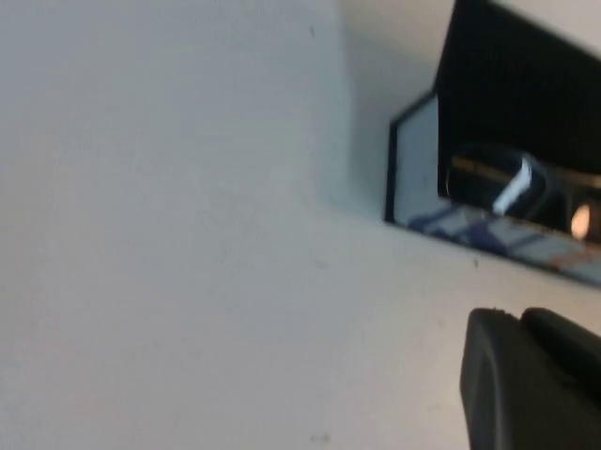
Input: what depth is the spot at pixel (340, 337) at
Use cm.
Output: The camera is 25.5 centimetres from the spot at pixel (340, 337).
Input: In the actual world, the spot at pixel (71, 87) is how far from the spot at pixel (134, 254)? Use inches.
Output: roughly 3.2 inches
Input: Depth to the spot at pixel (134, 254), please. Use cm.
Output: The camera is 22.9 centimetres from the spot at pixel (134, 254).
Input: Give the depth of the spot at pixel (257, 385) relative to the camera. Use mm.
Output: Close to 231 millimetres.
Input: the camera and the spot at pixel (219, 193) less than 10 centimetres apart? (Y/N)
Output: N
